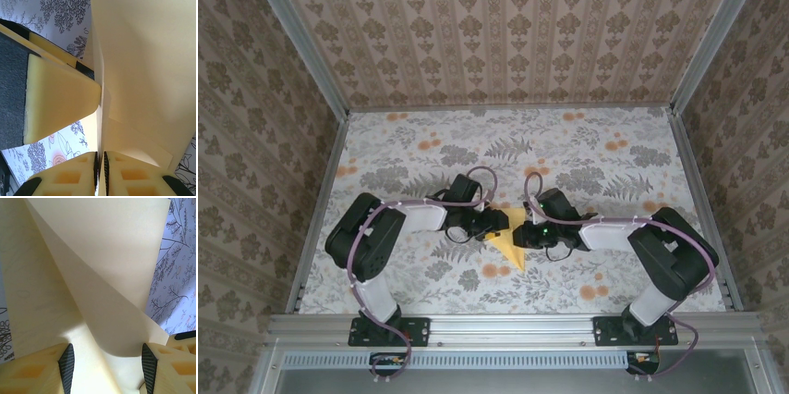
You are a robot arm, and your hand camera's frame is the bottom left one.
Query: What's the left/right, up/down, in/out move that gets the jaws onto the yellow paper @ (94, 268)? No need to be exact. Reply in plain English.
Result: Move 0.01 metres left, 0.04 metres up and 0.01 metres forward.
